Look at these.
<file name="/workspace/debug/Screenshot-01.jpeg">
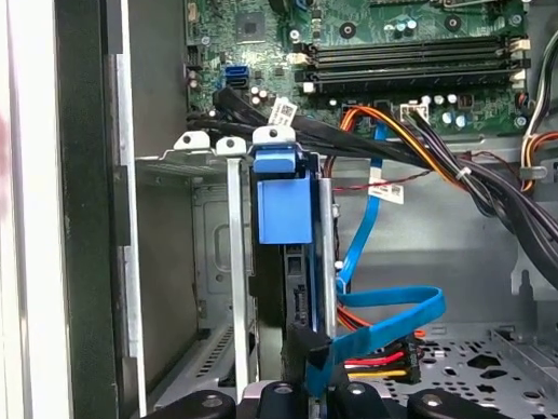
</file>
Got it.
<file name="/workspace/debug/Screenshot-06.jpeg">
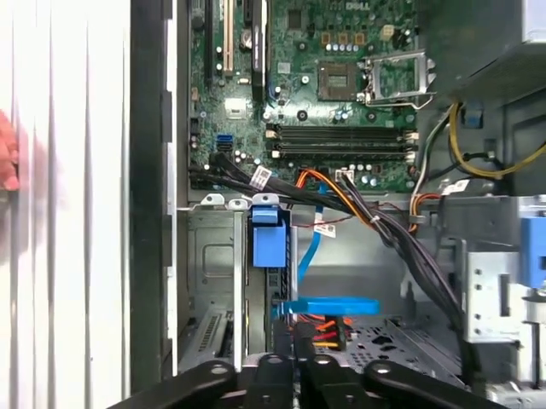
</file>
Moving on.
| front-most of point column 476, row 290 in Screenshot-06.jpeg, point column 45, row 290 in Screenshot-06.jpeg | point column 476, row 290 in Screenshot-06.jpeg |
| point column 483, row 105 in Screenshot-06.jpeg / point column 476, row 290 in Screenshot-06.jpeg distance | 24 centimeters |
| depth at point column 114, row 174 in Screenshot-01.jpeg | 17 centimeters |
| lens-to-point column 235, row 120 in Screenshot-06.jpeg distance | 36 centimeters |
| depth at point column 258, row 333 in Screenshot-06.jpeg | 23 centimeters |
